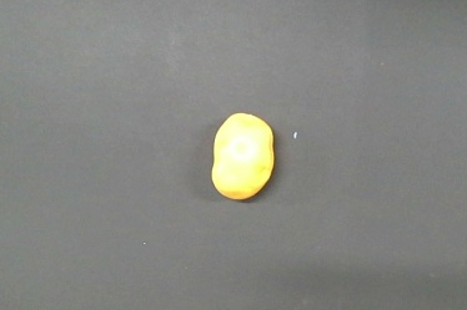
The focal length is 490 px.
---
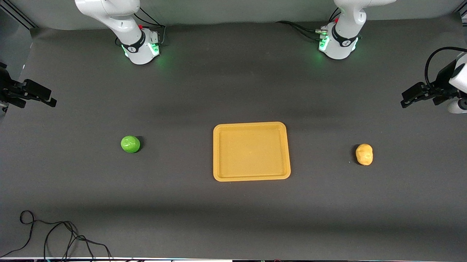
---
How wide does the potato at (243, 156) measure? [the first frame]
approx. 6.5 cm

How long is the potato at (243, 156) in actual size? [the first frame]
approx. 9.3 cm

